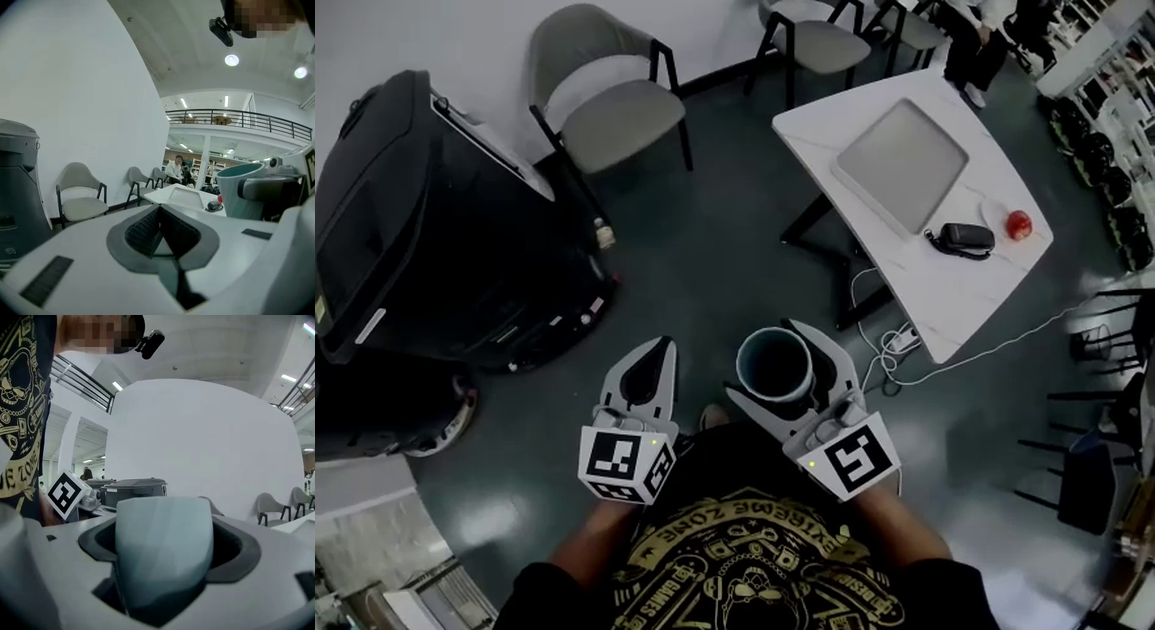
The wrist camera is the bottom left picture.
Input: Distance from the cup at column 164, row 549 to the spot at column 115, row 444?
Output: 2.127 m
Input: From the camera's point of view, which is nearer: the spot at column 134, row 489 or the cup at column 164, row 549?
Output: The cup at column 164, row 549
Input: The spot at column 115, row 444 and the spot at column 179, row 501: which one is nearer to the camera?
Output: The spot at column 179, row 501
